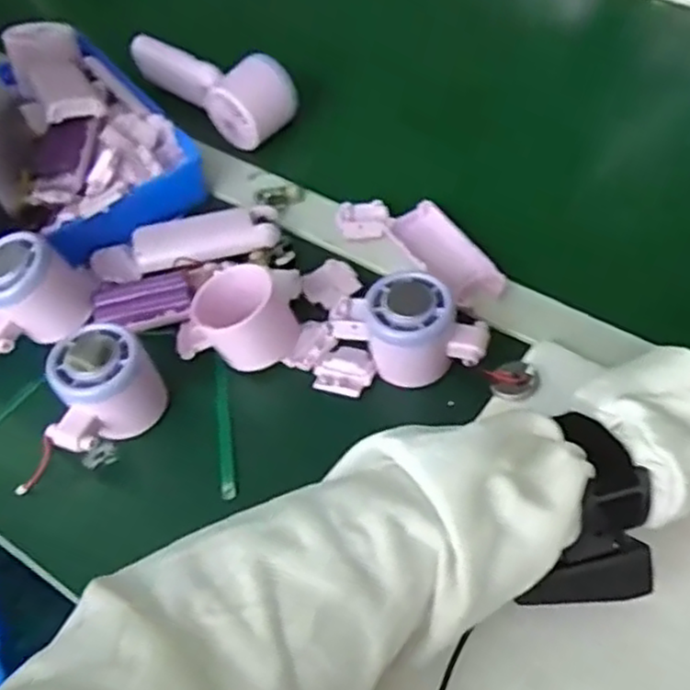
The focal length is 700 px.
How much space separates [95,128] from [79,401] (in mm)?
252

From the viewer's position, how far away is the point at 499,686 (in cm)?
32.6

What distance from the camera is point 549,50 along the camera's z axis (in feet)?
2.799

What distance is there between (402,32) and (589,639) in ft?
2.704

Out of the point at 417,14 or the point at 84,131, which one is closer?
the point at 84,131

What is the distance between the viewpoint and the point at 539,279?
848mm

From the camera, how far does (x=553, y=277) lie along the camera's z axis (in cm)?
84.9

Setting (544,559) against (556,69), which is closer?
(544,559)

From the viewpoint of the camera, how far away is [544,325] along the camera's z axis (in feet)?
1.580

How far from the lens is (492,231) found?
2.669 ft

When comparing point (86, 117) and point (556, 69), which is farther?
point (556, 69)

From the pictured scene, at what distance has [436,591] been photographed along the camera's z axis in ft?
0.882

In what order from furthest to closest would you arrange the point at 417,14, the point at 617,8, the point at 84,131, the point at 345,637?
1. the point at 417,14
2. the point at 617,8
3. the point at 84,131
4. the point at 345,637

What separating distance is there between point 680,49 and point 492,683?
72.9 centimetres

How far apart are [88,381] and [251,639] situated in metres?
0.240

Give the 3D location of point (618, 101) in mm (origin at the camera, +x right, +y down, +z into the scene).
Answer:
(321, -277, 835)

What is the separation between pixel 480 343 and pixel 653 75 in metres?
0.541

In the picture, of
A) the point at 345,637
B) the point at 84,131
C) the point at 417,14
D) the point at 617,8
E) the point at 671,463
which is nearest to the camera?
the point at 345,637

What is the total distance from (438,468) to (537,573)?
66 mm

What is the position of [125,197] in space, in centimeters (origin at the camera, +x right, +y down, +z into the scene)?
(-15.6, -10.2, 54.6)

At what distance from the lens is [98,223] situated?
1.785 feet

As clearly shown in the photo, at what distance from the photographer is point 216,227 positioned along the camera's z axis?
558mm

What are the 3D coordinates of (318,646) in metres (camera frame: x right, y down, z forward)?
(-0.010, 0.113, 0.250)
